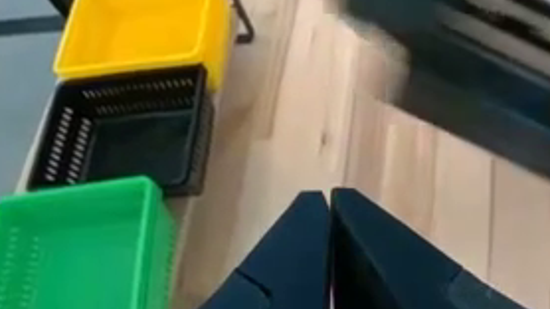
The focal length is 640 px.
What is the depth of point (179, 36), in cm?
65.1
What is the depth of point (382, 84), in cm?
60.3
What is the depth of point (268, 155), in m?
0.61
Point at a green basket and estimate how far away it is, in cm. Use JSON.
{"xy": [82, 238], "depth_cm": 55.8}
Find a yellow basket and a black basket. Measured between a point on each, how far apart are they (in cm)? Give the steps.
Yellow basket: pixel (151, 14), depth ≈ 65.5 cm
Black basket: pixel (129, 119), depth ≈ 62.1 cm
Difference in the image plane ≈ 10.7 cm
Depth difference = 65.5 - 62.1 = 3.4 cm
Distance = sqrt(difference in the image plane^2 + depth difference^2) = sqrt(10.7^2 + 3.4^2) = 11.2 cm
